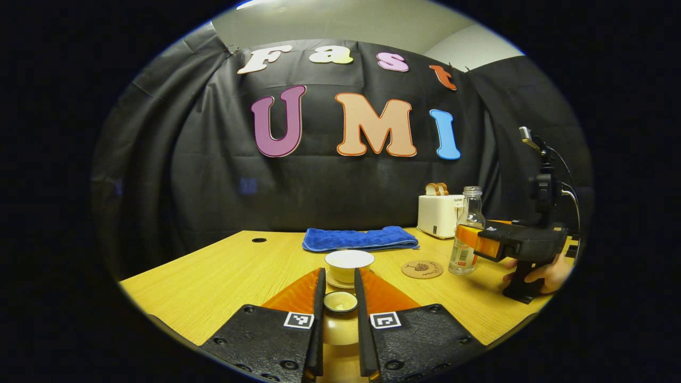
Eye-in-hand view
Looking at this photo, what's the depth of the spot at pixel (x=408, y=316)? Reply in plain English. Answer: 6.1 cm from the camera.
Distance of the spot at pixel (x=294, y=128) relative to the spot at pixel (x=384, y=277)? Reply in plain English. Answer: Around 54.6 cm.
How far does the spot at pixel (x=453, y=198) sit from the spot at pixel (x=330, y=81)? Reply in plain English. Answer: Looks like 70.6 cm.
